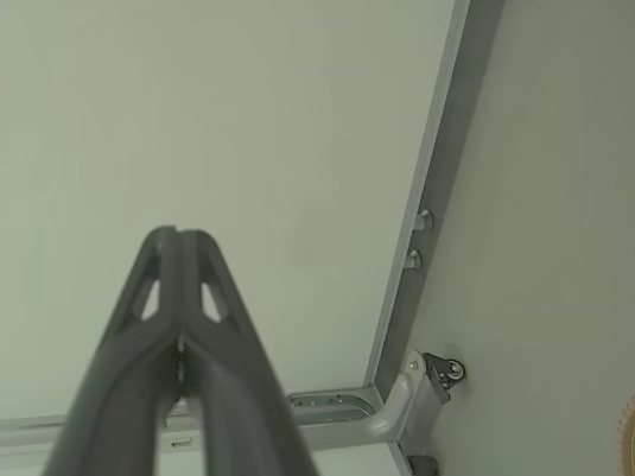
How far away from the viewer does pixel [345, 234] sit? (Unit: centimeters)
97.3 cm

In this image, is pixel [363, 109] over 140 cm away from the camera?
no

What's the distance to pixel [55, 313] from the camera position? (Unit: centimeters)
90.4 cm

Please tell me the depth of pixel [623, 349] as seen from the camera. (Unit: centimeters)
72.2 cm

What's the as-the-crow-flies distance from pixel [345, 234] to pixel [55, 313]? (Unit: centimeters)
49.2 cm

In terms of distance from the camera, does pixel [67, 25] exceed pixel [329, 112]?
no

